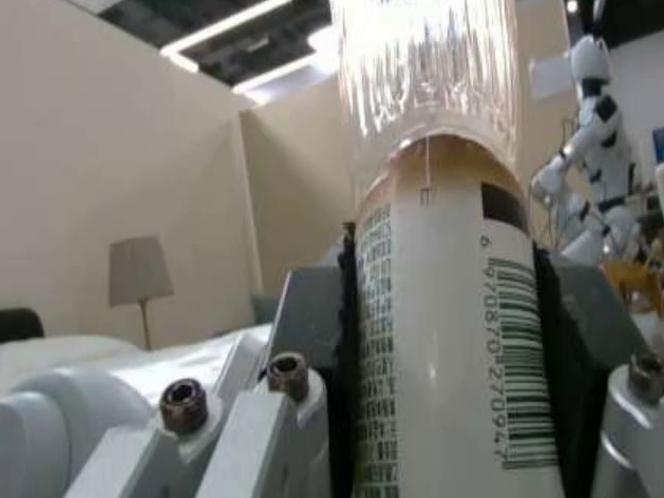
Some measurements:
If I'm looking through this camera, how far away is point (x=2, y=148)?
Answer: around 2.4 m
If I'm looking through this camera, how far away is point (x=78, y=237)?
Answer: around 2.7 m
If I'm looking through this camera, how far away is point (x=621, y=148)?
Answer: around 2.2 m
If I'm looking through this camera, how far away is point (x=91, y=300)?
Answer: around 2.6 m
